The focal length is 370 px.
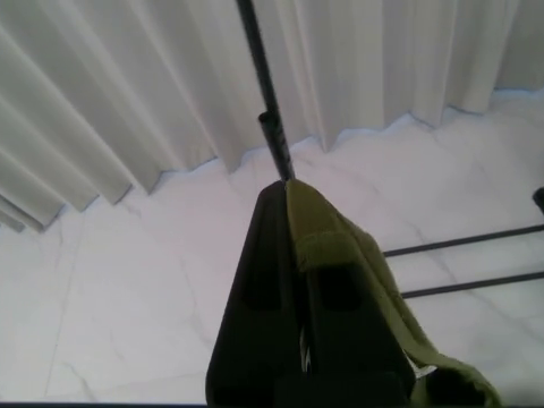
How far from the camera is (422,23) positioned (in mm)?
1174

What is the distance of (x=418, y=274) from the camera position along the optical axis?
114.3cm

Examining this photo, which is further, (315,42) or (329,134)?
(329,134)

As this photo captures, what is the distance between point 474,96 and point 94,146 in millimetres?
1445

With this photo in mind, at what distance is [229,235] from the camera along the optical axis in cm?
137.2

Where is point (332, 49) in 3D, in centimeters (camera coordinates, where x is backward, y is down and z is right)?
(-120.7, -50.9, 19.9)

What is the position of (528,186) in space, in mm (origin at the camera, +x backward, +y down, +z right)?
(-1226, -57, 841)

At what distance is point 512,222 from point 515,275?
185 millimetres

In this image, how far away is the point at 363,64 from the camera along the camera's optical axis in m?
1.270

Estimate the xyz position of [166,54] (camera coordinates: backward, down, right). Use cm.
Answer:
(-107.8, -44.7, -31.7)

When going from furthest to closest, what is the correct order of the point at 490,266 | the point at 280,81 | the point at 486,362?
the point at 280,81, the point at 490,266, the point at 486,362

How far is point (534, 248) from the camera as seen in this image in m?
1.111

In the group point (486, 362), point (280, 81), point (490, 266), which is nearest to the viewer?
point (486, 362)

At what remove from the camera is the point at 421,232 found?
121.9 centimetres

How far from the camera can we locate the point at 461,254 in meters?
1.148

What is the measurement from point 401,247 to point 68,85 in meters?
1.188

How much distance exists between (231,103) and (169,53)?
1.014 ft

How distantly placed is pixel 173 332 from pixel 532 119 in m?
1.484

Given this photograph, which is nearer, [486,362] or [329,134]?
[486,362]

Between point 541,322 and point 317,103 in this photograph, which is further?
point 317,103

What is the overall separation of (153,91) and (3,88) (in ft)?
1.479

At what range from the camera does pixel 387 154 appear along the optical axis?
4.653 ft

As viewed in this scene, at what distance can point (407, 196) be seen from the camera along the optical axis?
51.33 inches
